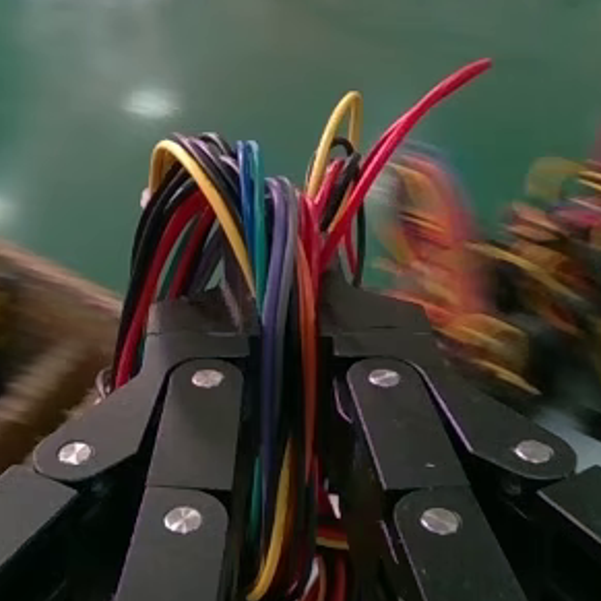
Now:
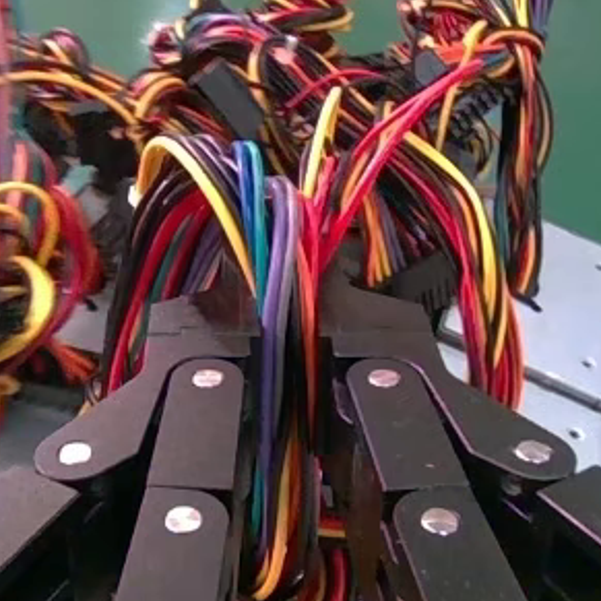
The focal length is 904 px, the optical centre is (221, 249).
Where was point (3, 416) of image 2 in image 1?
hidden
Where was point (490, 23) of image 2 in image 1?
out of view
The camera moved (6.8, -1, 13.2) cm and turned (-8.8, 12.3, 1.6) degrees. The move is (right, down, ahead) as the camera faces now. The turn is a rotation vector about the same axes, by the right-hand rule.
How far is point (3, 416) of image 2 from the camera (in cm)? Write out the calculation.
In image 1: hidden, so can't triangulate
Depth by eye: about 22.6 cm
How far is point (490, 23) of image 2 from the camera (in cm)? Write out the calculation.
In image 1: out of view, so can't triangulate
Depth by eye: about 33.3 cm
